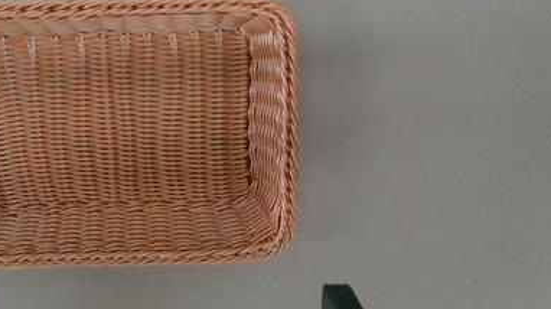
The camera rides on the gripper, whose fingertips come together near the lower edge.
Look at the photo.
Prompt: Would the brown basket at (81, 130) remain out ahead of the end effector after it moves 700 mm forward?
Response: No

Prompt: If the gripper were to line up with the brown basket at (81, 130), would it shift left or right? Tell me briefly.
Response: Left, that's it.

